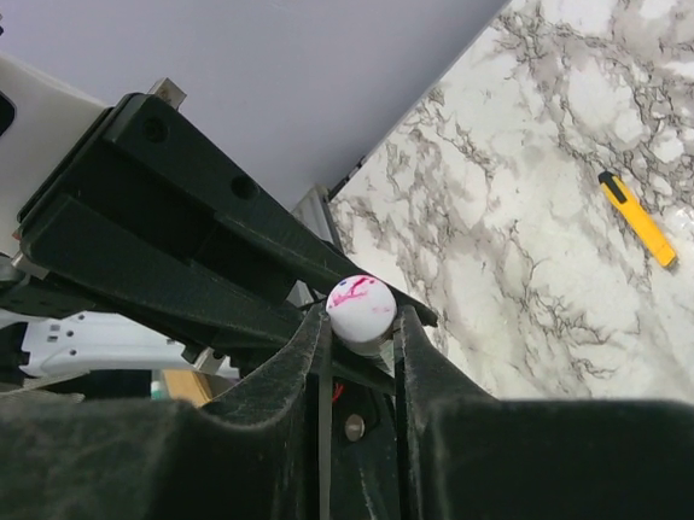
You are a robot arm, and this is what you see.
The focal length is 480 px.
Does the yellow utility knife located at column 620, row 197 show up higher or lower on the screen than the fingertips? In the 2D image, the yellow utility knife located at column 620, row 197 appears higher than the fingertips.
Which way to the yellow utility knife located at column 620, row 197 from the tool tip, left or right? It's right for the yellow utility knife located at column 620, row 197.
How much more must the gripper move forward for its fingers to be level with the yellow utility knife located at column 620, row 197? 0.212 m forward.
